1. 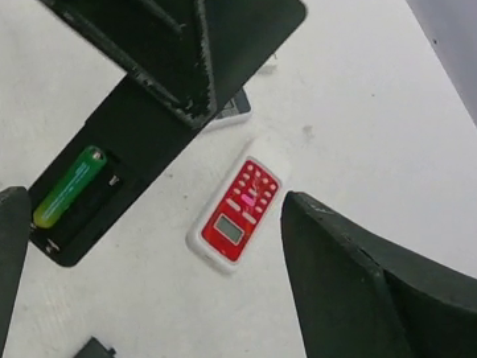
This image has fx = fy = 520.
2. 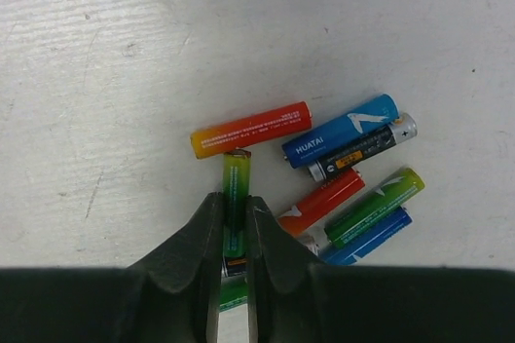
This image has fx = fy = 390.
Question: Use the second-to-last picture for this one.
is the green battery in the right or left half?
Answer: left

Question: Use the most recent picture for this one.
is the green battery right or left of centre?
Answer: right

